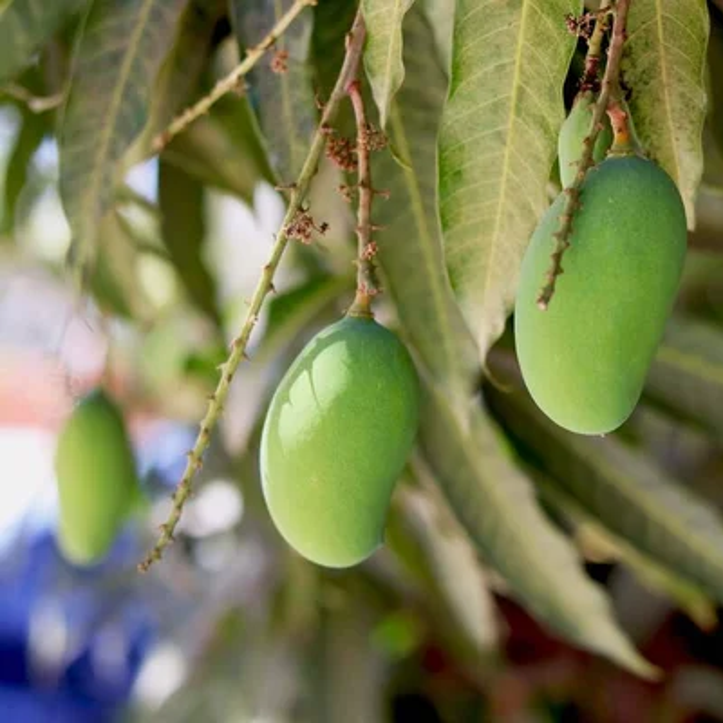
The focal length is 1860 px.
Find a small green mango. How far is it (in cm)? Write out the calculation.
Location: (602, 297)
Endpoints: (566, 427), (638, 159)
Apparent size = sqrt((638 - 566)**2 + (427 - 159)**2) = 278 px
Actual size ~ 9.8 cm
Depth = focal length * actual size / apparent size = 1860 * 9.8 / 278 = 65.6 cm
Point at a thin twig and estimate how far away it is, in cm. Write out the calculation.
Location: (364, 210)
Endpoints: (360, 75), (366, 315)
Apparent size = sqrt((366 - 360)**2 + (315 - 75)**2) = 240 px
Actual size ~ 9.4 cm
Depth = focal length * actual size / apparent size = 1860 * 9.4 / 240 = 72.8 cm
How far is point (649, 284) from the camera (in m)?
0.655
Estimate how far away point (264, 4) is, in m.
0.820
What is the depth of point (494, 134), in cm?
69.3
